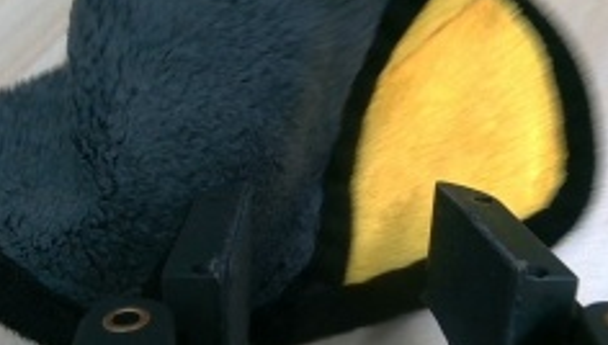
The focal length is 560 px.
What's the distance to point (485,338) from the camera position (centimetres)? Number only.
7.8
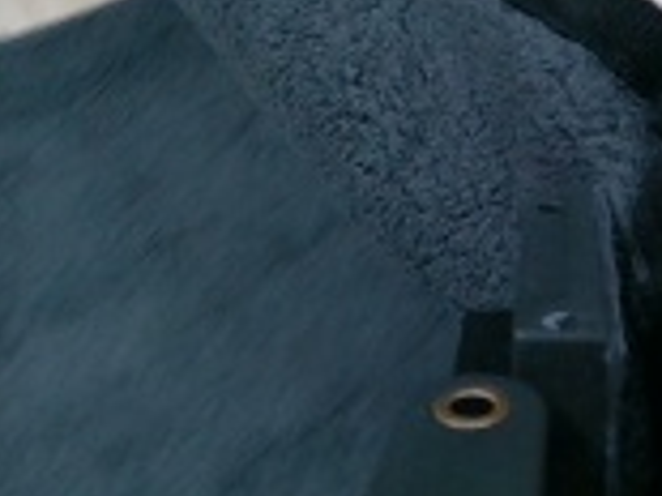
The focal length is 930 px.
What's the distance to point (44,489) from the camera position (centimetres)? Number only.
17.8
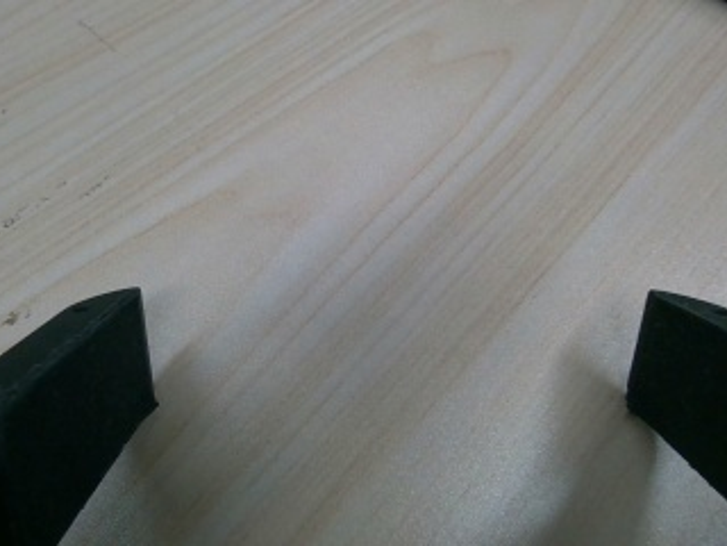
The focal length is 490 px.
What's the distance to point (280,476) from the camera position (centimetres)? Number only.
9.1
